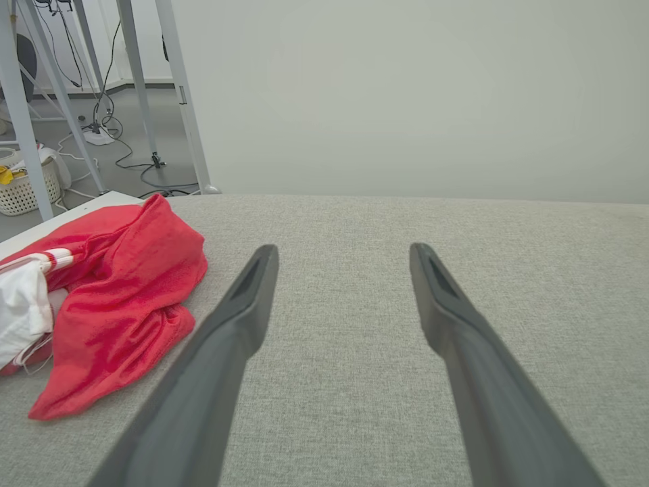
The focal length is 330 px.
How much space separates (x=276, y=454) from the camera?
0.606 feet

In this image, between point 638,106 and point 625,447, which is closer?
point 625,447

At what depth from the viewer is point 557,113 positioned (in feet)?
1.697

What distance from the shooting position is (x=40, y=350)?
8.87 inches

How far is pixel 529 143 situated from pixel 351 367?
535 mm

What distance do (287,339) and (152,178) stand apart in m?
1.213

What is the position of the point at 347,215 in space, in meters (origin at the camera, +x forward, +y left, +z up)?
(0.382, -0.026, 0.033)

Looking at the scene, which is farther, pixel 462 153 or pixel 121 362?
pixel 462 153

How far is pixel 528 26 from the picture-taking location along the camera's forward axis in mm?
453

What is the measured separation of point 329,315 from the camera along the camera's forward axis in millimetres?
258

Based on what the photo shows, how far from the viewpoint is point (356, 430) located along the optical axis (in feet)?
0.634

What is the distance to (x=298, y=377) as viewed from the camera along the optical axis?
21.8cm

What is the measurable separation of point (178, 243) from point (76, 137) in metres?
1.121

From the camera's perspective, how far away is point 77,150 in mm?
1481

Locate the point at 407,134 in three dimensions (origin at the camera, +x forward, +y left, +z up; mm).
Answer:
(573, -147, 193)

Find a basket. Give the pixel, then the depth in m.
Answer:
(16,186), 0.976 m

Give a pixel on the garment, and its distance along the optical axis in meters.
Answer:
(115, 297), 0.221 meters

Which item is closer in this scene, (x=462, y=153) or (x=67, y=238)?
(x=67, y=238)

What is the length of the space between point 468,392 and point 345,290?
0.693ft
